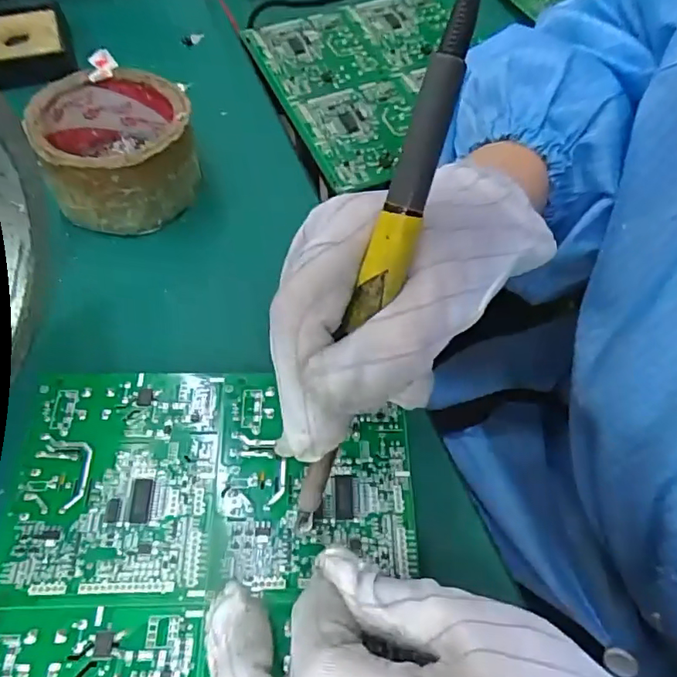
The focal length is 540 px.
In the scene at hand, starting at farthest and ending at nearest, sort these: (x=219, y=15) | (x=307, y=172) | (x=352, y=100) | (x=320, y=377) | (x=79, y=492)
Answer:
(x=219, y=15)
(x=352, y=100)
(x=307, y=172)
(x=79, y=492)
(x=320, y=377)

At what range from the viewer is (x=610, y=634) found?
35.0 centimetres

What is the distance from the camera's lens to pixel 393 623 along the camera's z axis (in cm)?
17.2

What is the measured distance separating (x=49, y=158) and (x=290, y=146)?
149mm

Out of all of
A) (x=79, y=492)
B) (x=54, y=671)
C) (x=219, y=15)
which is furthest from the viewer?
(x=219, y=15)

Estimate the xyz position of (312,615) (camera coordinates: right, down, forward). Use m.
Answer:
(-0.008, 0.088, 0.172)

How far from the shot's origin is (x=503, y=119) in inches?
10.39

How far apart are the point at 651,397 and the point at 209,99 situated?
1.127 ft

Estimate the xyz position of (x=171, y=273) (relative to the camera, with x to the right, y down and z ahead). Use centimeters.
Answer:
(-9.6, -3.8, 31.2)

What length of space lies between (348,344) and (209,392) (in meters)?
0.102

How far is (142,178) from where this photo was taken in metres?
0.296

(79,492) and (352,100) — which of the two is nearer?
(79,492)

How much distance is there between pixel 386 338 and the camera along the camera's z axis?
0.572 ft

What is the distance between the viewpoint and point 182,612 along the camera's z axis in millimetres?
205

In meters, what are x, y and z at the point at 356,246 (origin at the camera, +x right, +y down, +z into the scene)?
(0.006, -0.031, 0.185)

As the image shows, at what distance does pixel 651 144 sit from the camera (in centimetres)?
22.3

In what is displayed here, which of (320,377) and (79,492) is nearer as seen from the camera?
(320,377)

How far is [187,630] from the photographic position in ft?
0.665

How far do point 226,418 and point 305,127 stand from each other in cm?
22.6

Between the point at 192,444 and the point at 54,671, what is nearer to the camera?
the point at 54,671

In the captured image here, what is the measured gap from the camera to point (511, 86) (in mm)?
262

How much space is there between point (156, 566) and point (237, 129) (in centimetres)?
28.7

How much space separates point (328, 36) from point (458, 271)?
0.332 meters
